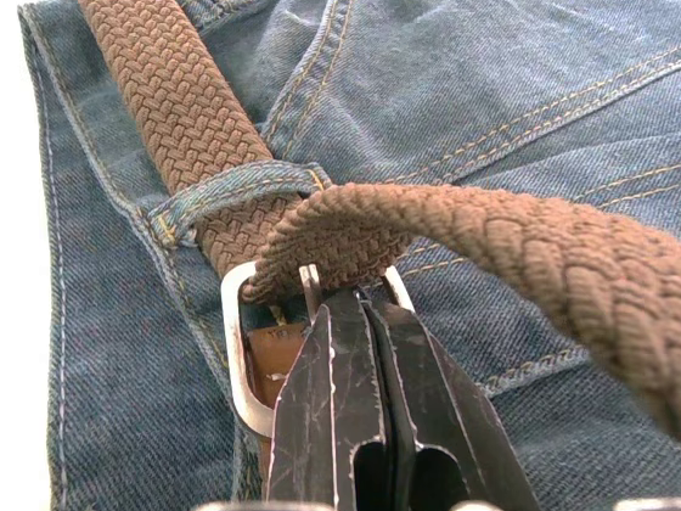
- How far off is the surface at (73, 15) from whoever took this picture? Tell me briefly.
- Around 169 millimetres.
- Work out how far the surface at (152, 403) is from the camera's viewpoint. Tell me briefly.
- Roughly 108 millimetres from the viewpoint.
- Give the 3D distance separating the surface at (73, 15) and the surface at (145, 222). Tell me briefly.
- Close to 97 millimetres.
